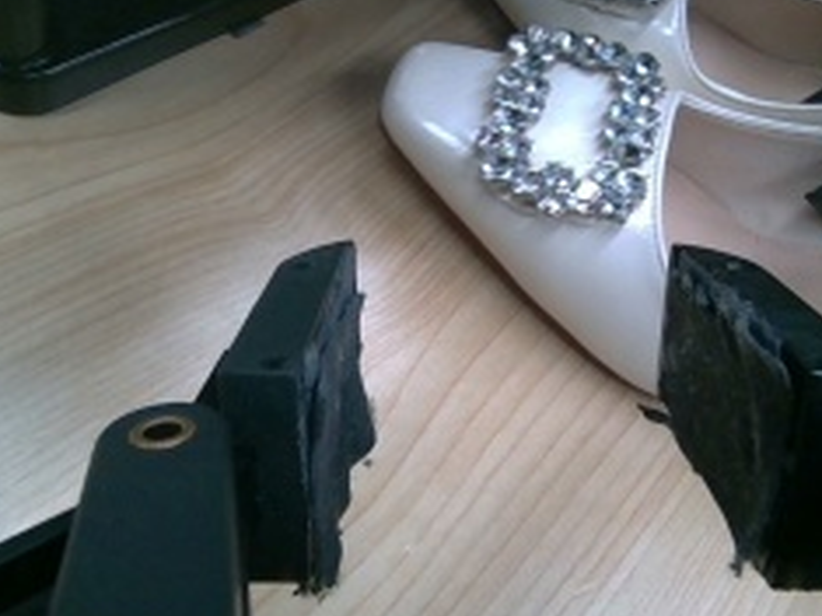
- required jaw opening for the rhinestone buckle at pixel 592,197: 3.9 cm
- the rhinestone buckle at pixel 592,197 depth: 17.6 cm
